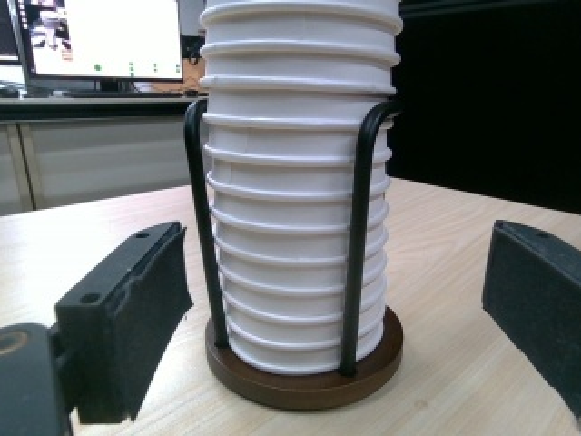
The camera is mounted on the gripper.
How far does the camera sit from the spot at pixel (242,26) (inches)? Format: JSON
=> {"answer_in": 5.6}
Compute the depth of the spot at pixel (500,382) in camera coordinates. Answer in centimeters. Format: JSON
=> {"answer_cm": 19.2}
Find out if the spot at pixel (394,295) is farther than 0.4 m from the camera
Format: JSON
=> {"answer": false}
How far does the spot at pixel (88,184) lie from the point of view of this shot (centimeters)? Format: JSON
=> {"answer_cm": 138.7}
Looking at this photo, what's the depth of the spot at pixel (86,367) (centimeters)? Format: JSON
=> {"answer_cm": 6.7}
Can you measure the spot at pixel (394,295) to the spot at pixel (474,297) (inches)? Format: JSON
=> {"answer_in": 2.2}
